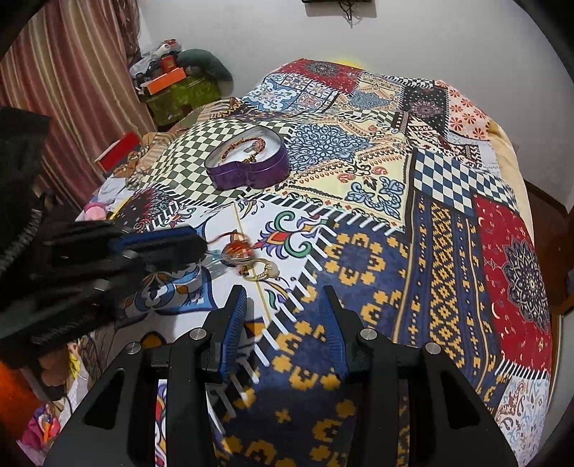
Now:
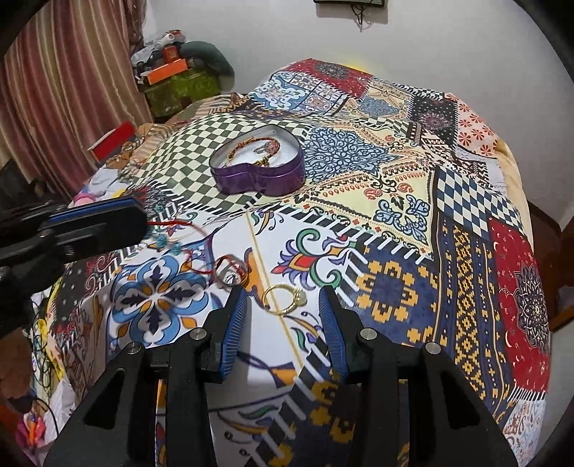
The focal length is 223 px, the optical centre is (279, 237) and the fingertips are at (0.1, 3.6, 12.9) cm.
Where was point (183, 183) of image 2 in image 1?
[184, 184]
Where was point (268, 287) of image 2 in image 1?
[248, 260]
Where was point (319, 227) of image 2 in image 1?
[294, 209]
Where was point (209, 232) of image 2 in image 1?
[203, 220]
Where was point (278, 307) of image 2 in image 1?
[255, 273]
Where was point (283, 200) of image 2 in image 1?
[265, 189]
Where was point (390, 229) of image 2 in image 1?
[360, 206]
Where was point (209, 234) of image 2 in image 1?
[203, 221]
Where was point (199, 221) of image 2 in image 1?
[197, 214]
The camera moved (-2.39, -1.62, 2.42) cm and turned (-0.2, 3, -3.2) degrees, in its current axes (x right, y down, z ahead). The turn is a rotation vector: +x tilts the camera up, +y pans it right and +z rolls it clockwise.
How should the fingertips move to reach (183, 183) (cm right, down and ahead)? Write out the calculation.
Match in image 1: (184, 184)
Lens distortion: too large to triangulate
Depth by eye ≈ 24.8 cm
Right of the camera ≈ -11.7 cm
Down from the camera ≈ -6.6 cm
From the fingertips = (right, down, depth) - fingertips = (-11.7, -6.6, 24.8) - (0.1, 3.6, 12.9) = (-11.8, -10.2, 11.9) cm
Would closing now pinch that exact spot? no
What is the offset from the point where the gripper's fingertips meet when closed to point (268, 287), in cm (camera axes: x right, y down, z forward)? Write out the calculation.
Match in image 1: (248, 260)
Lens distortion: small
With the camera's turn undone = (248, 260) rotated by (0.2, -3, 3.2) degrees = (235, 257)
Shift in x = 235 - 268 = -33 px
Pixels from centre = 235 - 279 = -44 px
Depth = (focal length × move right - pixels from centre × move ahead) / shift = (223 × (-2.39) - (-44) × 2.42) / (-33) = (-532.97 - (-106.48)) / (-33) = -426.49 / (-33) = 12.9 cm
Right of the camera = (x - centre x) × depth / focal length = (268 - 279) × 12.9 / 223 = -0.6 cm
Down from the camera = (y - centre y) × depth / focal length = (287 - 237) × 12.9 / 223 = 2.9 cm
From the fingertips = (right, down, depth) - fingertips = (-0.6, 2.9, 12.9) - (0.1, 3.6, 12.9) = (-0.7, -0.7, 0.0) cm
Would closing now pinch that exact spot? yes
